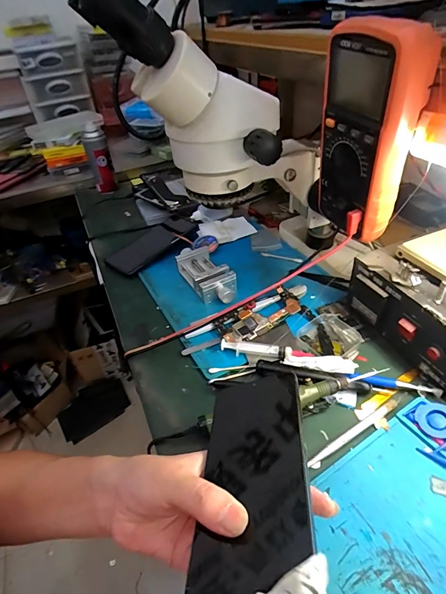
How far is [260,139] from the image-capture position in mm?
364

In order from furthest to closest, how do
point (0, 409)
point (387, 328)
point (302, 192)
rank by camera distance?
point (0, 409) → point (302, 192) → point (387, 328)

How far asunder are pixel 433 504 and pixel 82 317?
1.266 m

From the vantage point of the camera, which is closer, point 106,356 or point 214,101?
point 214,101

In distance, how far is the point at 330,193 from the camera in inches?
15.15

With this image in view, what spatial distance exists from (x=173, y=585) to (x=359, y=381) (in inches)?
33.89

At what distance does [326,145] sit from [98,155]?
62.5 cm

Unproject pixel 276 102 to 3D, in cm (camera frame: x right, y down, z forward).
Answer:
(5.5, -20.1, 36.6)

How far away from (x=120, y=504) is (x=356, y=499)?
196 millimetres

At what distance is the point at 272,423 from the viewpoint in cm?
34.1

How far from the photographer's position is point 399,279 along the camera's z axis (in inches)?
15.00

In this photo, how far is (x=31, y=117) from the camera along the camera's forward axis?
106.0 centimetres

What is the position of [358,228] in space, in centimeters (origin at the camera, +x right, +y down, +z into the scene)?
(13.7, -6.9, 35.5)

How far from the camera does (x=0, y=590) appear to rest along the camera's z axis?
847 mm

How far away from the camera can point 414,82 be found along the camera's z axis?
26.4 cm

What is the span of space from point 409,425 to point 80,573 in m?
0.969

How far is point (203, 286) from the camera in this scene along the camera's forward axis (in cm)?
50.6

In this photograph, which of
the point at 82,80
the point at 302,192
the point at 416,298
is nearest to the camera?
the point at 416,298

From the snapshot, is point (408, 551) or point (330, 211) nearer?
point (408, 551)

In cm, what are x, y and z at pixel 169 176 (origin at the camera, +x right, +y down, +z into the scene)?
(-12.3, -27.7, 81.6)

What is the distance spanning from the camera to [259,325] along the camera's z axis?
0.463 meters

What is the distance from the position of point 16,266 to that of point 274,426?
0.954m

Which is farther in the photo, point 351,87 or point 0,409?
point 0,409
